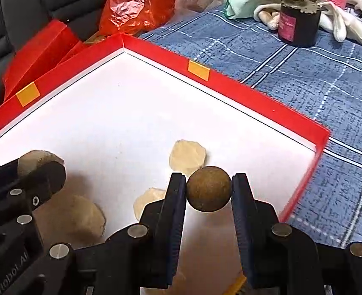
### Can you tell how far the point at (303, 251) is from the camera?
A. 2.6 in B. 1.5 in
A.

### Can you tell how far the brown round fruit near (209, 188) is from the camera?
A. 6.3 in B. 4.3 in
B.

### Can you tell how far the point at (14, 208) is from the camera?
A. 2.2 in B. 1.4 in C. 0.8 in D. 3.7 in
D.

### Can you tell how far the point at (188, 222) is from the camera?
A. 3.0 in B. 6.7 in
B.

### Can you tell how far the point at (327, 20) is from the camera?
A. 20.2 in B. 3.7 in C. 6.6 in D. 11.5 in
D.

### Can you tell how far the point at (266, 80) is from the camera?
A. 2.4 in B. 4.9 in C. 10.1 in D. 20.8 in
C.

